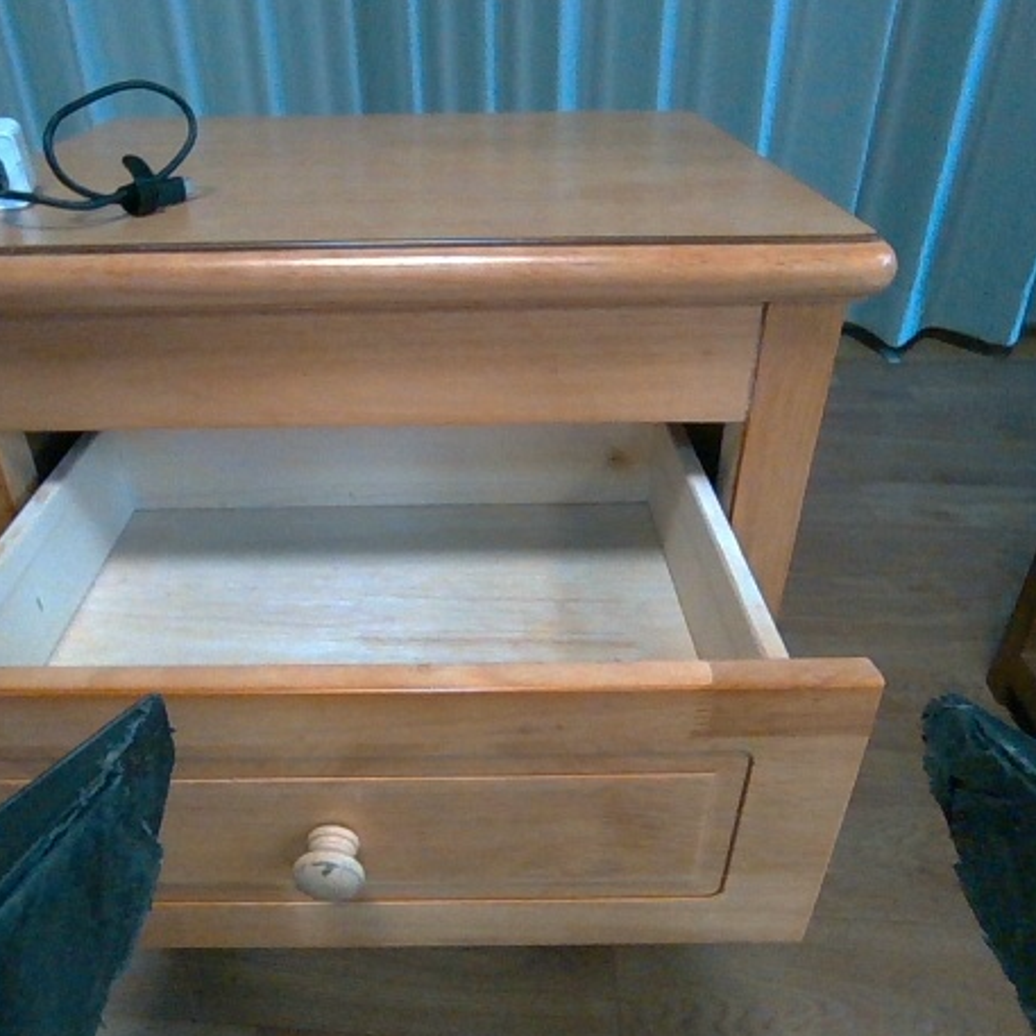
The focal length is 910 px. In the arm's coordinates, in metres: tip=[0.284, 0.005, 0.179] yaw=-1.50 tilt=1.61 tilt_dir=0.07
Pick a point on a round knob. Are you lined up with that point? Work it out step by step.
Round knob: at (329, 871)
Going straight down, the gripper lands: below the picture
Offset right in the picture ≈ -0.060 m
Offset up in the picture ≈ 0.136 m
Picture right, in the arm's axes = (cos(yaw), sin(yaw)) = (cos(-1.50), sin(-1.50)) = (0.071, -0.997)
Picture up, in the arm's axes = (-sin(yaw), cos(yaw)) = (0.997, 0.071)
Move = offset right · picture right + offset up · picture up = -0.060 · (0.071, -0.997) + 0.136 · (0.997, 0.071) = (0.131, 0.069) m
New position = tip + move = (0.284, 0.005) + (0.131, 0.069) = (0.415, 0.074) m
Distance to move = √(0.131² + 0.069²) = 0.148 m
Lined up (within 0.02 m)? 0.148 ≥ 0.02, so no
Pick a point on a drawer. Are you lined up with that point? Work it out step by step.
Drawer: at (601, 701)
Going straight down, the gripper lands: below the picture
Offset right in the picture ≈ 0.033 m
Offset up in the picture ≈ 0.151 m
Picture right, in the arm's axes = (cos(yaw), sin(yaw)) = (cos(-1.50), sin(-1.50)) = (0.071, -0.997)
Picture up, in the arm's axes = (-sin(yaw), cos(yaw)) = (0.997, 0.071)
Move = offset right · picture right + offset up · picture up = 0.033 · (0.071, -0.997) + 0.151 · (0.997, 0.071) = (0.153, -0.022) m
New position = tip + move = (0.284, 0.005) + (0.153, -0.022) = (0.437, -0.017) m
Distance to move = √(0.153² + (-0.022)²) = 0.155 m
Lined up (within 0.02 m)? 0.155 ≥ 0.02, so no
